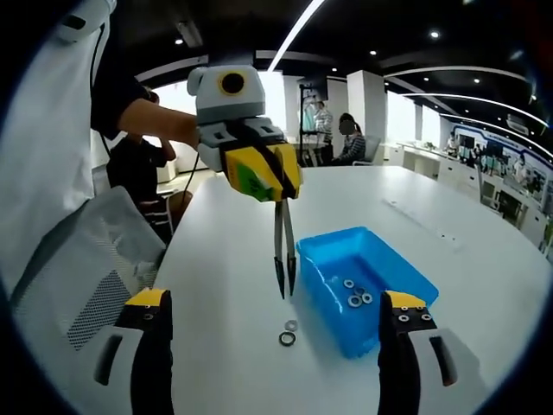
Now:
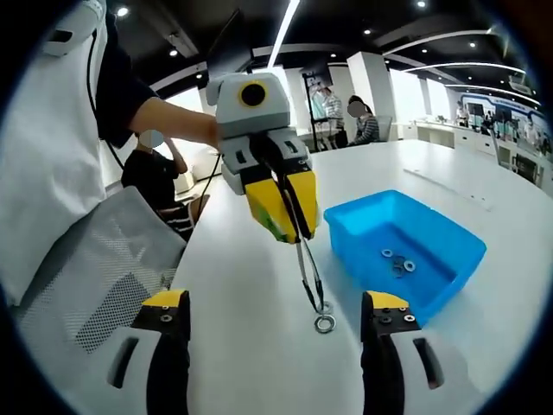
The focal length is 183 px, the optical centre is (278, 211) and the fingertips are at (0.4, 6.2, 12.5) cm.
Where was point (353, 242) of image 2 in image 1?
[320, 271]
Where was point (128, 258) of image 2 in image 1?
[112, 257]
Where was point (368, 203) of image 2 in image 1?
[338, 238]
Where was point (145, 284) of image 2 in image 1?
[128, 285]
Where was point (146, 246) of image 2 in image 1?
[130, 246]
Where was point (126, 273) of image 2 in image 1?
[110, 273]
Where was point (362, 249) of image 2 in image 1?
[326, 278]
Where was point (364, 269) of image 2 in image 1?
[325, 296]
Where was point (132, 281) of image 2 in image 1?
[116, 281]
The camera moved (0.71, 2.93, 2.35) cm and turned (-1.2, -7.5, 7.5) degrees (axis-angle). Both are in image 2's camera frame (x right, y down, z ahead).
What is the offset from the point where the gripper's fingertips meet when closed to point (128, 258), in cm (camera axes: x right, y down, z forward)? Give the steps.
In image 1: (112, 257)
Lens distortion: too large to triangulate
Estimated depth ~ 20.8 cm
Right of the camera ~ -23.5 cm
Down from the camera ~ 7.4 cm
From the fingertips = (right, down, depth) - fingertips = (-23.5, 7.4, 20.8) - (0.4, 6.2, 12.5) = (-23.9, 1.2, 8.3) cm
Is that point where the fingertips would close? no
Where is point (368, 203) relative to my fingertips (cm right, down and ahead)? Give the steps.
In image 1: (338, 238)
Lens distortion: too large to triangulate
Estimated depth ~ 22.1 cm
Right of the camera ~ 12.0 cm
Down from the camera ~ -1.0 cm
From the fingertips = (right, down, depth) - fingertips = (12.0, -1.0, 22.1) - (0.4, 6.2, 12.5) = (11.6, -7.2, 9.6) cm
Is that point where the fingertips would close? no
